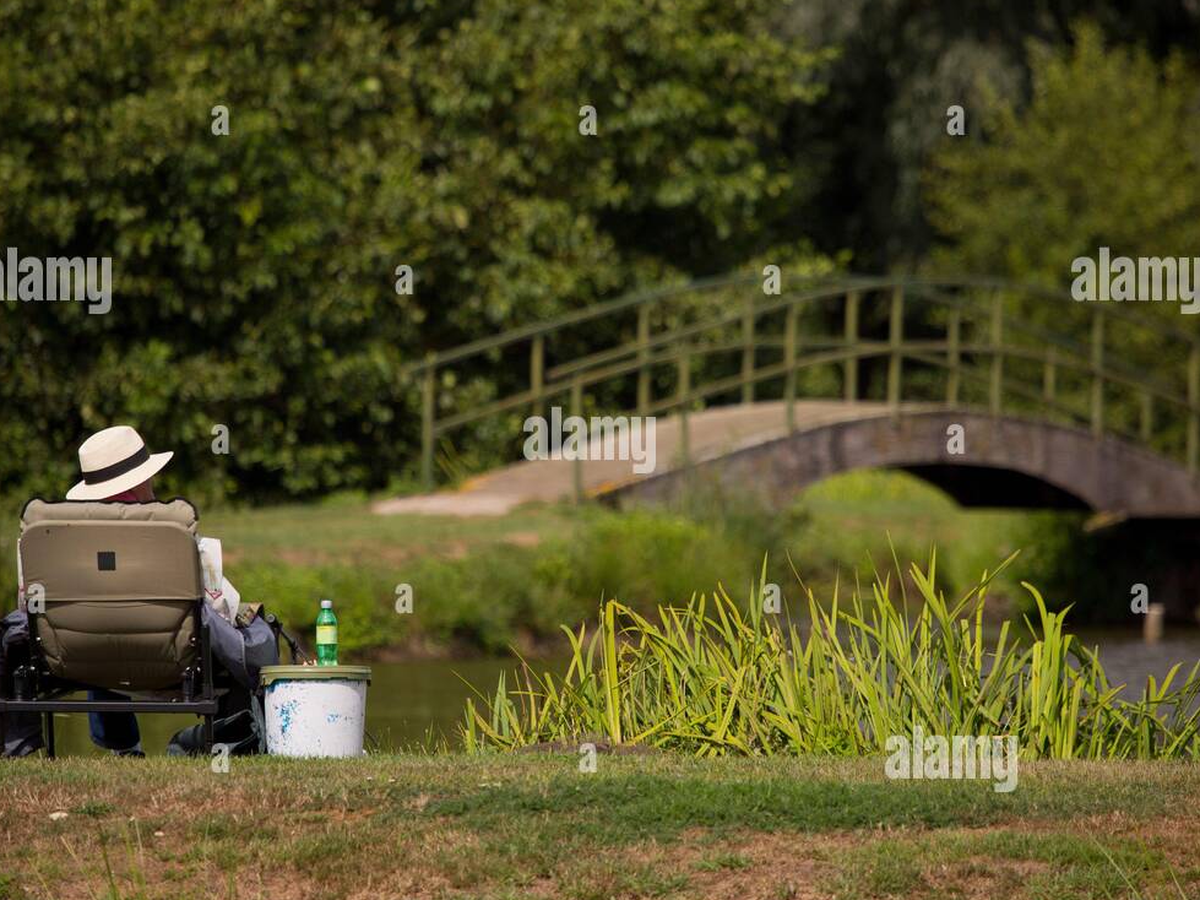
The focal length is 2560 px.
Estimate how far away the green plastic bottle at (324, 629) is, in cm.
984.4
